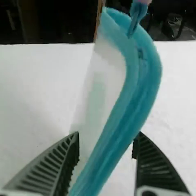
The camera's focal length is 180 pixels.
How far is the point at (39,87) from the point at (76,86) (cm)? 7.1 centimetres
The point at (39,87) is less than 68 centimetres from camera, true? Yep
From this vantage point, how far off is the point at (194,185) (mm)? 276 millimetres
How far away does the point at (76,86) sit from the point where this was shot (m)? 0.364 metres
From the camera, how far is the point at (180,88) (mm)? 392 millimetres
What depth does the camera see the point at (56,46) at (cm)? 43.8 centimetres
